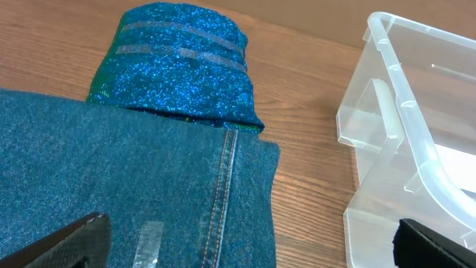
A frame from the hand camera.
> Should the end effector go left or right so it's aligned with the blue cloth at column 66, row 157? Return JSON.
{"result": "left"}
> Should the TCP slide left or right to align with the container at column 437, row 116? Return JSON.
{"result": "right"}
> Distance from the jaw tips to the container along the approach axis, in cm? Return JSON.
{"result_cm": 28.8}
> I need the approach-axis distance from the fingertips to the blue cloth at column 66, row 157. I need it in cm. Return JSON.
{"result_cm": 13.2}
